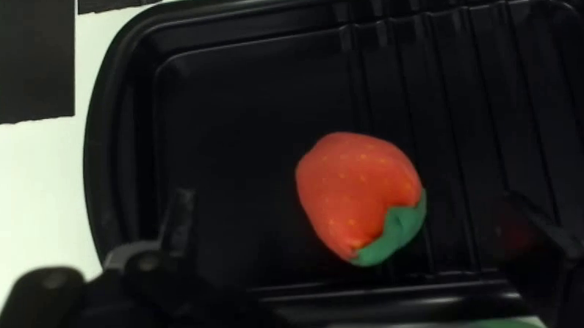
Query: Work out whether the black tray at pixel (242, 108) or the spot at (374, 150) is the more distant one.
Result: the black tray at pixel (242, 108)
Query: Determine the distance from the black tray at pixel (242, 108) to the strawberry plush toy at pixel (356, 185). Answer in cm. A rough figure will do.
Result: 8 cm
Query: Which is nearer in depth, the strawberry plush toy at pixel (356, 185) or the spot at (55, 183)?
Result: the strawberry plush toy at pixel (356, 185)
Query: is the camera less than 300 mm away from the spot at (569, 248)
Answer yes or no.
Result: yes
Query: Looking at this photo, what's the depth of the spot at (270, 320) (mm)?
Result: 92 mm
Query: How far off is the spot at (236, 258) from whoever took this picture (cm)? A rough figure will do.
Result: 25 cm
